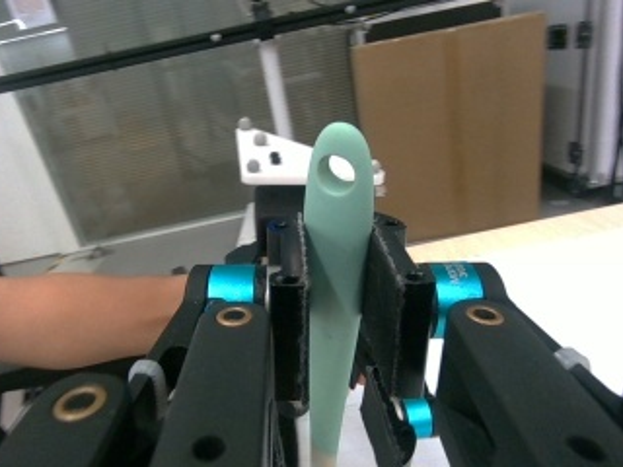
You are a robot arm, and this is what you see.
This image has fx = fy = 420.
Q: what is distance of pixel column 220, row 191 to the camera
Tell me briefly.
A: Looks like 8.5 ft.
Q: what is distance of pixel column 534, row 232 to the camera
Tell me briefly.
A: Looks like 2.0 ft.
Q: what is distance of pixel column 557, row 209 to the camera
Tell me briefly.
A: Looks like 6.6 ft.
Q: what is distance of pixel column 437, row 67 to the camera
Tell me briefly.
A: Looks like 5.6 ft.
Q: what is distance of pixel column 439, row 37 to the camera
Tell me briefly.
A: Looks like 5.5 ft.
